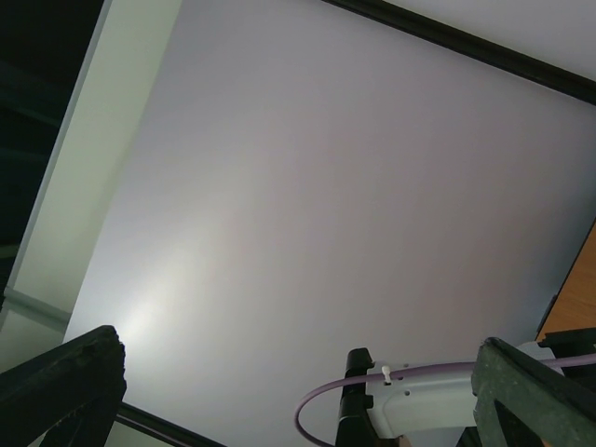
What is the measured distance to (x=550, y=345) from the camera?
1.090 feet

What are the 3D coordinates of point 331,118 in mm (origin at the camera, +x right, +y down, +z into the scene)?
(71, -214, 757)

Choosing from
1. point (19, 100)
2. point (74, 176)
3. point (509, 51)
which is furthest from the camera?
point (19, 100)

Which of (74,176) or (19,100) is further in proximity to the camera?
(19,100)

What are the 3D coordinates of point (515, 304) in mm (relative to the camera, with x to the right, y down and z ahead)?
(466, 176, 772)

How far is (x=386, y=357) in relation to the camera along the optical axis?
0.801m

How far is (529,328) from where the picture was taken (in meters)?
0.773

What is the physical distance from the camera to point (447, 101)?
0.747 m

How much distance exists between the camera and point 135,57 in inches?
33.41

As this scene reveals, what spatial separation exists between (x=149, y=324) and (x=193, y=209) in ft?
0.915

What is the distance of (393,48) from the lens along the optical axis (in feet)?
2.432

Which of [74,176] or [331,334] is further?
[74,176]

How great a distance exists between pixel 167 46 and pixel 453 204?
0.689 m

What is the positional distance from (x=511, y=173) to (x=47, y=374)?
2.797 ft

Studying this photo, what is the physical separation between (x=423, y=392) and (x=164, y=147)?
67.1cm

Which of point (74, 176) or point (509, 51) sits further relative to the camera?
point (74, 176)

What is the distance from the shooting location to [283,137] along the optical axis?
76.4 cm

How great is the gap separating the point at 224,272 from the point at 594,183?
79.3cm

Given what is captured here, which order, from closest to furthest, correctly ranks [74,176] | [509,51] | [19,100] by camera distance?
[509,51], [74,176], [19,100]

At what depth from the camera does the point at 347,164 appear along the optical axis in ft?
2.522

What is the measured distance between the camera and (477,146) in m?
0.751

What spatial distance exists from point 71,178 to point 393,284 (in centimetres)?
81.2

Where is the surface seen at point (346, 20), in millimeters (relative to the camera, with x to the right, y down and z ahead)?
(100, -411, 738)
